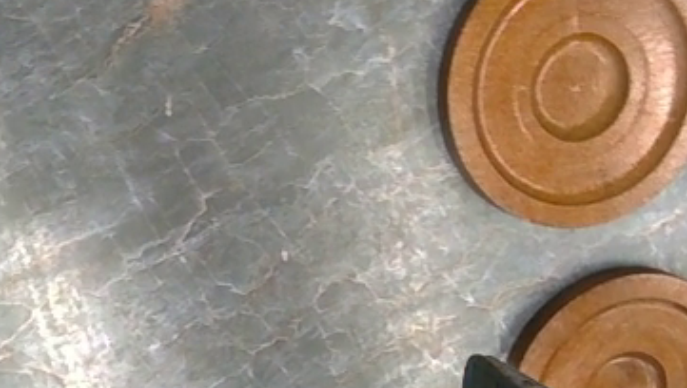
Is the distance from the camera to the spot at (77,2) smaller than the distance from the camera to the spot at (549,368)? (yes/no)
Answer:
Yes.
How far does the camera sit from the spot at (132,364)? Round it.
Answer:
12in.
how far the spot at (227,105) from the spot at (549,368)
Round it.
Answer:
7in.
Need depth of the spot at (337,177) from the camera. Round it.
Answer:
13in.
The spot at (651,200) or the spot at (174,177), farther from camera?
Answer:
The spot at (651,200).
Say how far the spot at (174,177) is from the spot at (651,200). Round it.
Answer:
8in.
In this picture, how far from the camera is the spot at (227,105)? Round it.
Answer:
12in.
